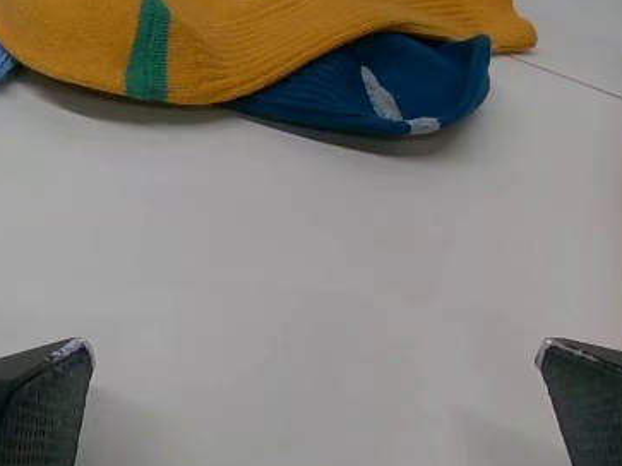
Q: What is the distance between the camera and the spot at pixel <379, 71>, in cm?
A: ~20.9 centimetres.
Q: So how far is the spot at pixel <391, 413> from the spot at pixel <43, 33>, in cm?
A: ~12.5 centimetres.
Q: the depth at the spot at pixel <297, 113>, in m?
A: ~0.185 metres.
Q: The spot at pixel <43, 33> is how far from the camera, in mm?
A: ~167 millimetres.
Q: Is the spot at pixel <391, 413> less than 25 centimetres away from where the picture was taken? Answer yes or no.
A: Yes.
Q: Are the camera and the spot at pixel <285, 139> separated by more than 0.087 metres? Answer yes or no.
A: Yes.
